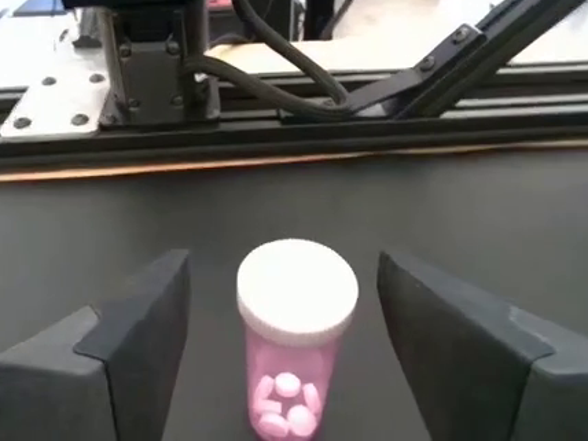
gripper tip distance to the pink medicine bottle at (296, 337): 22 millimetres
